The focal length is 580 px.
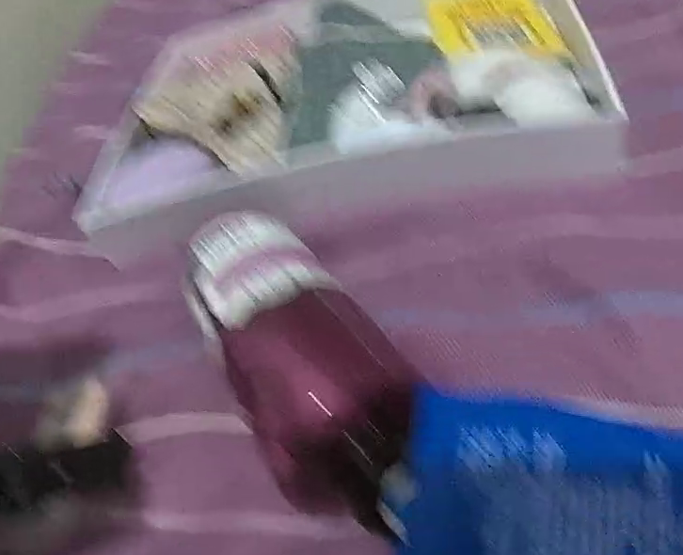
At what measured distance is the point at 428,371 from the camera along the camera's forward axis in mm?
201

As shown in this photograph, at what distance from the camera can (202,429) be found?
213 millimetres

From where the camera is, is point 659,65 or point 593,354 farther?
point 659,65

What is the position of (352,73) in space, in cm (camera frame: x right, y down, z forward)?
(0.3, -9.9, 26.8)

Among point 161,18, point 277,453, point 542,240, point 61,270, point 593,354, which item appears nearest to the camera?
point 277,453

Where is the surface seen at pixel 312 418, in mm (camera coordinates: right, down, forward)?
(-8, 36, 147)

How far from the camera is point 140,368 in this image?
0.25 m

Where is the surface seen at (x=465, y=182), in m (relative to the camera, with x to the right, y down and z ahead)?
(0.053, -0.043, 0.250)

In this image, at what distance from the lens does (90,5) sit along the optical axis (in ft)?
2.07

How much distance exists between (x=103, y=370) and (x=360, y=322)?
141 millimetres

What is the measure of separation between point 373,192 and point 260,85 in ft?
0.29

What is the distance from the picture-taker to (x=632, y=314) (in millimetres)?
186

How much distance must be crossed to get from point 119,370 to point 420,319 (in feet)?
0.46

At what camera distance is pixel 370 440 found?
0.482 ft

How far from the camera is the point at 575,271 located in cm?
20.8

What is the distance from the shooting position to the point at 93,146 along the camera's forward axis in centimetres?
36.5

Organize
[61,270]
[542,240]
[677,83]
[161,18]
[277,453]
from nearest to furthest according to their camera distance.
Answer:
[277,453] < [542,240] < [677,83] < [61,270] < [161,18]

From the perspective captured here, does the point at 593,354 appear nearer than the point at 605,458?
No

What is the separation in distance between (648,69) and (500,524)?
0.863ft

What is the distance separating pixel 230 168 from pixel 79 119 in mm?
220

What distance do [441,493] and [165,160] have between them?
24.2 centimetres

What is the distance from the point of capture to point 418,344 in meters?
0.21

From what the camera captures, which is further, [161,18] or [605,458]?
[161,18]
